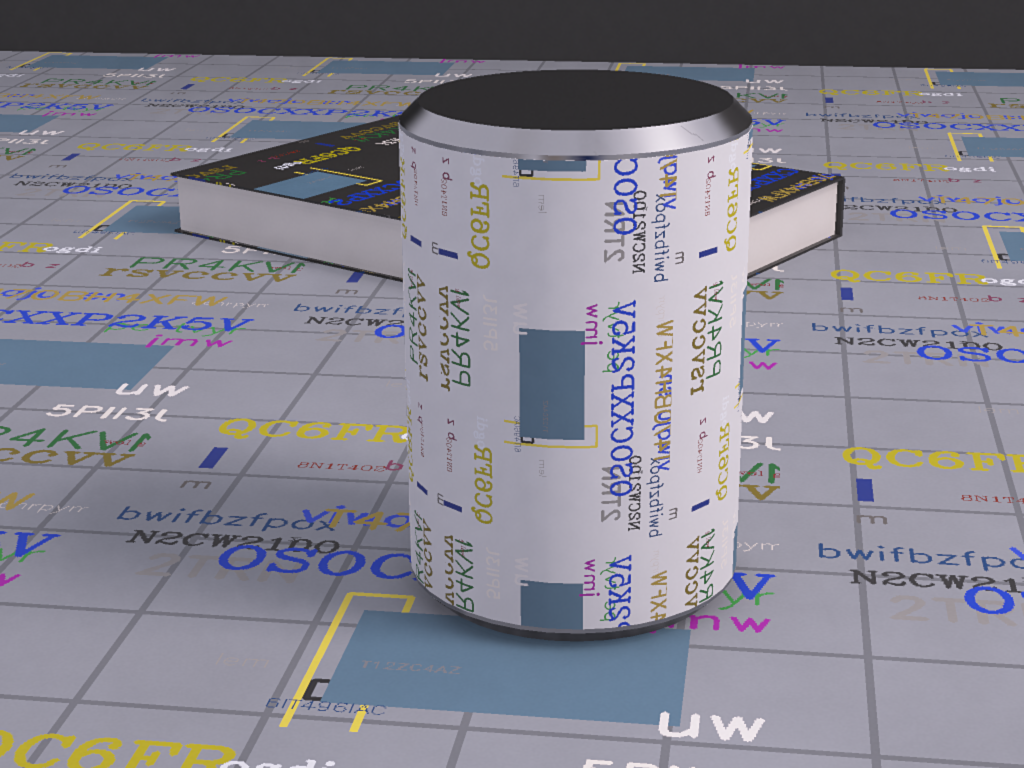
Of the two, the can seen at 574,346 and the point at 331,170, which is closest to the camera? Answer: The can seen at 574,346
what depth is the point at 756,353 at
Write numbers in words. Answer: Five hundred sixty-six millimetres
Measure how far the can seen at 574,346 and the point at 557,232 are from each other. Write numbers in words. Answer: Twenty-four millimetres
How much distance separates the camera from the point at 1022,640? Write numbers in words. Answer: Three hundred eighty-nine millimetres
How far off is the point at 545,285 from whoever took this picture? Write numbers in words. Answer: Three hundred fifty-nine millimetres
